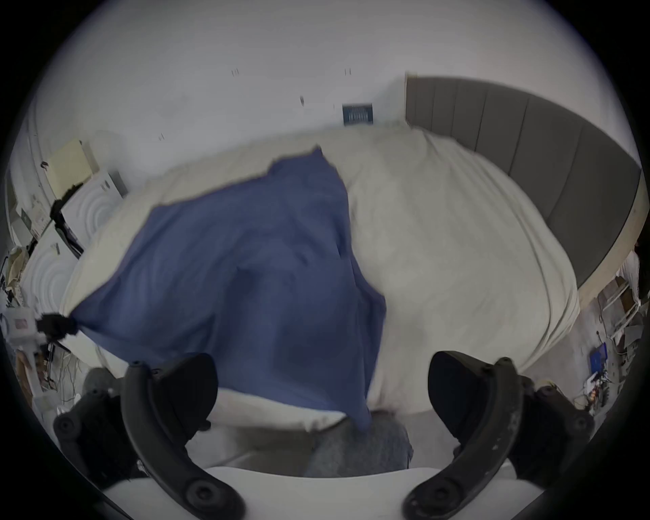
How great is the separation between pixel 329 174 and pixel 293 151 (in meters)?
0.307

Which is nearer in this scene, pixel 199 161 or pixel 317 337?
pixel 317 337

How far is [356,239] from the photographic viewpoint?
29.1 centimetres

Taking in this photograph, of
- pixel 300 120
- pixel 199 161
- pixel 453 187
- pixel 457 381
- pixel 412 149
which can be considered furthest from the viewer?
pixel 300 120

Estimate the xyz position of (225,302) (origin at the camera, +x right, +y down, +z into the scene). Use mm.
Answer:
(-137, 57, 237)

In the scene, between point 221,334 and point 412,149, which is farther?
point 412,149

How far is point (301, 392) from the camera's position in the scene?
6.56 inches

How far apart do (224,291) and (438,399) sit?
273 mm

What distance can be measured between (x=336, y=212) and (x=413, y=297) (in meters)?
0.183

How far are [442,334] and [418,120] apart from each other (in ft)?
3.182

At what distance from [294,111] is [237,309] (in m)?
1.121

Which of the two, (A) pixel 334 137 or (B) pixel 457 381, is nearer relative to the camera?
(B) pixel 457 381

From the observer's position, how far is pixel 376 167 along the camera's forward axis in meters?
0.426

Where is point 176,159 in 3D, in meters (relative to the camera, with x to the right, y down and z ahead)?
(-1.028, -0.698, 0.948)

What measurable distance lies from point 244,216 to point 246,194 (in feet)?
0.274

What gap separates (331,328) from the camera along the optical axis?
206mm

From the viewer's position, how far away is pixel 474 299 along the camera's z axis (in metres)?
0.202

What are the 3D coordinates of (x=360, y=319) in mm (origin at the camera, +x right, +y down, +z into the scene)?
(40, 68, 211)

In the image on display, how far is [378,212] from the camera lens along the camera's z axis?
32.6 centimetres

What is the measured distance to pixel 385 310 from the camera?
0.212 metres

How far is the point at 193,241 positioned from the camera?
340 millimetres

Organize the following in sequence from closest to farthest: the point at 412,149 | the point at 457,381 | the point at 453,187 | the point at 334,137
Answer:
the point at 457,381, the point at 453,187, the point at 412,149, the point at 334,137

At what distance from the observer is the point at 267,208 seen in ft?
1.189
